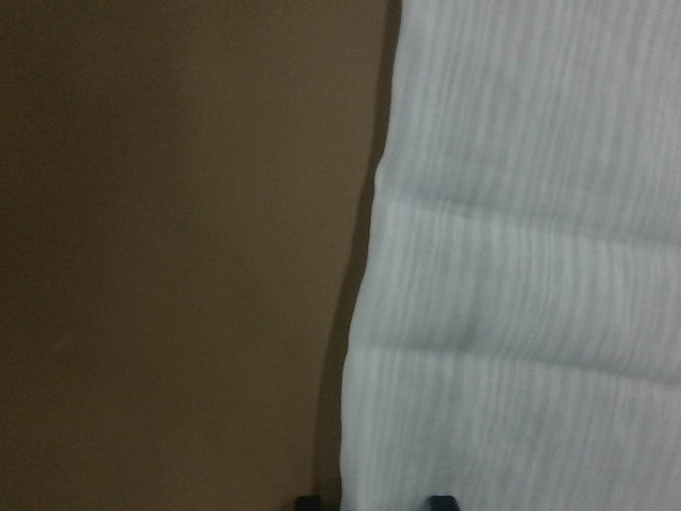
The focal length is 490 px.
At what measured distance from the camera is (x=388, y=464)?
0.15 meters

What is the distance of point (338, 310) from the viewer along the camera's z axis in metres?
0.15

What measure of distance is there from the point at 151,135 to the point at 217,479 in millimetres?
106

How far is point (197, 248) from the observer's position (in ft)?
0.49

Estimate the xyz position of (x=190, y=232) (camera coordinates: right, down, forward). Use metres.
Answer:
(-0.045, -0.008, 0.149)

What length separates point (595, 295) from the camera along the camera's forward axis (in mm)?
152

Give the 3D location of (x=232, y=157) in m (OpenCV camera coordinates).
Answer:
(-0.033, -0.030, 0.149)

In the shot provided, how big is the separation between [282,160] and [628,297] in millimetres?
115

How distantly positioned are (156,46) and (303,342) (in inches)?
3.89

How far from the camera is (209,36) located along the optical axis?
0.15 m

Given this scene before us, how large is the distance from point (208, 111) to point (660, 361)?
15.9 centimetres

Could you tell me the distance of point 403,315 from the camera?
14.8cm

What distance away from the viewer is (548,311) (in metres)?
0.15

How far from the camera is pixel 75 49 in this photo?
146mm

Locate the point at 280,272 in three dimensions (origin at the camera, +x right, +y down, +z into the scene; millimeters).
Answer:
(-18, 4, 150)

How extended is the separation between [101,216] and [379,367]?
0.310 ft

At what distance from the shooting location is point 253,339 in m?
0.15

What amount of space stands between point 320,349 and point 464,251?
53mm
